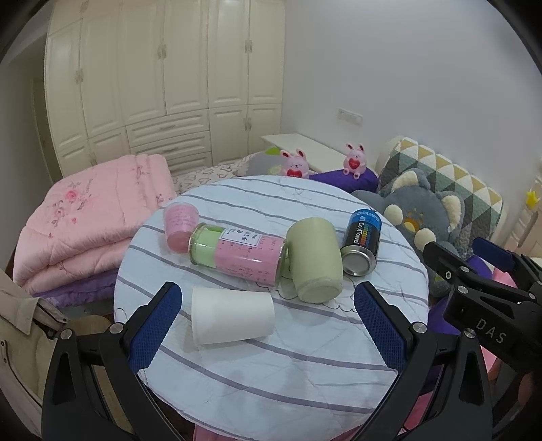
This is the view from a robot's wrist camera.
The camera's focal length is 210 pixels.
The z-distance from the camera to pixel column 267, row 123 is 2028 mm.
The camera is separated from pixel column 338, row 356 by 202 mm.
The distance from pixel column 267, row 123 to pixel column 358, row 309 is 2218 mm.
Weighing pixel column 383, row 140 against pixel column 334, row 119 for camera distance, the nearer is pixel column 383, row 140.
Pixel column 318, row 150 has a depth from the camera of 1510 mm.
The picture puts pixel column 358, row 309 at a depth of 101 mm.
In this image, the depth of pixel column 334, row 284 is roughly 237 mm.
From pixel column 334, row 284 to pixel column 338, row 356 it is 91 mm.
